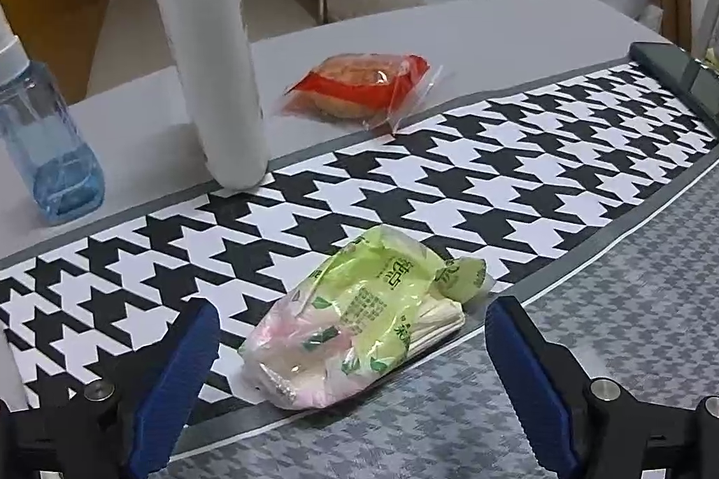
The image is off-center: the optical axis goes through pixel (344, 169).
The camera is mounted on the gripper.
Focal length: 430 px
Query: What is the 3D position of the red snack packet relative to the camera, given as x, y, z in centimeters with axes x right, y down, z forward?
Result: (0.2, -6.1, 25.2)
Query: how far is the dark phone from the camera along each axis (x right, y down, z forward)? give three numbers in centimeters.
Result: (29.2, -7.2, 26.2)
